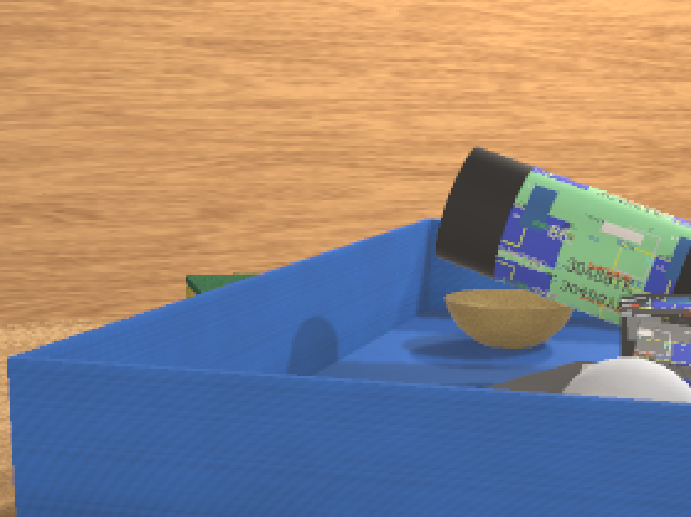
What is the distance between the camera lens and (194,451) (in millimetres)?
531

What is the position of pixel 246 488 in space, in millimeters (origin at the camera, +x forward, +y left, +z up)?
(526, 38, -87)

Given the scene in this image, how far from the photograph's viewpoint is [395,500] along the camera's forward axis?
0.51m

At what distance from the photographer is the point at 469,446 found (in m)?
0.49

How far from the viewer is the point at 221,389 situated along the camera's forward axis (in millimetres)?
524

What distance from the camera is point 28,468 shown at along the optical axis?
0.56 m

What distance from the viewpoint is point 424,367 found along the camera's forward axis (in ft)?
2.91

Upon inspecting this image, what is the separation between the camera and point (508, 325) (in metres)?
0.93

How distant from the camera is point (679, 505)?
473mm

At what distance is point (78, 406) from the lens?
545 millimetres
